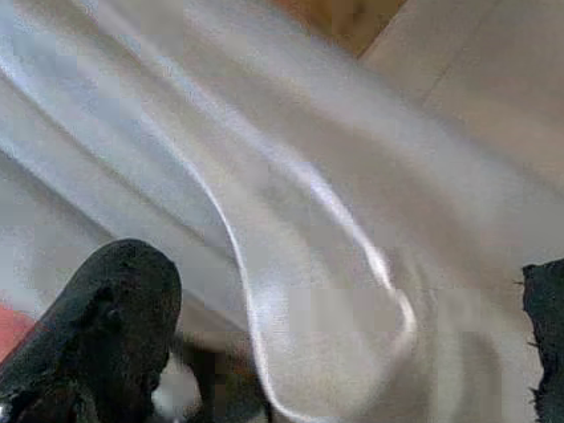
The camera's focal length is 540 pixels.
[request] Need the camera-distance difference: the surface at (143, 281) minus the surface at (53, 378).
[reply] 0.024 m
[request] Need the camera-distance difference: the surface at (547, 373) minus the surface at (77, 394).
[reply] 0.021 m
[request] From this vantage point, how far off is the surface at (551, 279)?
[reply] 0.087 m
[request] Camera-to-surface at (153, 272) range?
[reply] 0.090 m
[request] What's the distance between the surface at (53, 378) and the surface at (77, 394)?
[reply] 0.005 m
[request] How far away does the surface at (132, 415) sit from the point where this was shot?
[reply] 0.076 m
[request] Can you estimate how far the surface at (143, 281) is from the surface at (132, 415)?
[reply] 0.020 m
